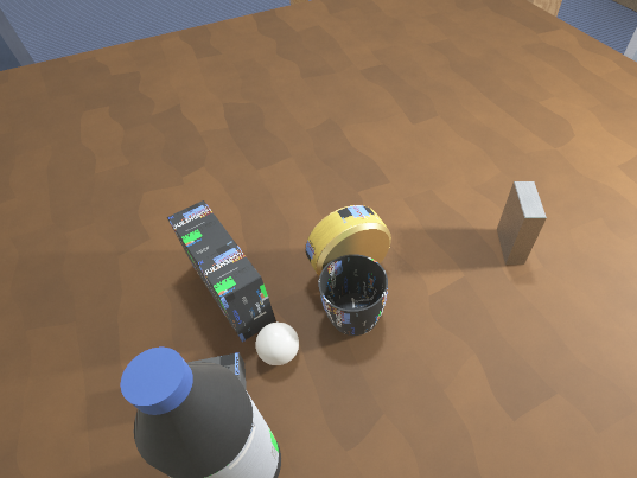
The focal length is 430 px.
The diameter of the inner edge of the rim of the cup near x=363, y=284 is 6.1 centimetres.
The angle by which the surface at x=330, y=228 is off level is 26 degrees.
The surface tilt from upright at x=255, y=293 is 0 degrees.
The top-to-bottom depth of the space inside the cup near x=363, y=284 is 5.6 centimetres.
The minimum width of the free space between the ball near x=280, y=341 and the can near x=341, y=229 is 5.7 centimetres.
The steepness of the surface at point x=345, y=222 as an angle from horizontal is 5 degrees.
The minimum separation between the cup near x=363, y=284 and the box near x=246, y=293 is 4.8 centimetres.
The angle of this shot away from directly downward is 41 degrees.
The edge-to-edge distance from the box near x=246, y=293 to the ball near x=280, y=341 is 1.3 centimetres.
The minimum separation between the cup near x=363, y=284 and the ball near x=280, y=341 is 3.3 centimetres.
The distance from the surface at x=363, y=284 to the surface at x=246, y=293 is 12.3 centimetres.
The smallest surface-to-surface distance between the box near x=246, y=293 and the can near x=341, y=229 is 5.4 centimetres.
